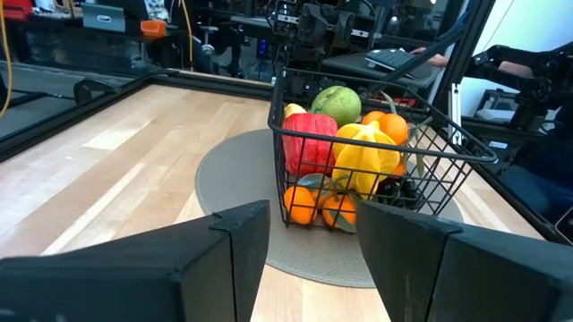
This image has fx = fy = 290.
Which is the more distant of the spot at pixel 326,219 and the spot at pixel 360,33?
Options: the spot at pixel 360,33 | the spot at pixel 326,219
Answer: the spot at pixel 360,33
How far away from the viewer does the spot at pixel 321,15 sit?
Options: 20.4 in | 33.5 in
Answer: 20.4 in
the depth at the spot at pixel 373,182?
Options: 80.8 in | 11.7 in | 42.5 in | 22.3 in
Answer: 11.7 in
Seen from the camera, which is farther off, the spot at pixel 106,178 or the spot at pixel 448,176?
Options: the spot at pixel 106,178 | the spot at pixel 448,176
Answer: the spot at pixel 448,176
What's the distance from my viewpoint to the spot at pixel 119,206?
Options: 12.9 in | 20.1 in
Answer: 12.9 in
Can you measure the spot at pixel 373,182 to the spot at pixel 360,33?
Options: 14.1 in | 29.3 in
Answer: 14.1 in
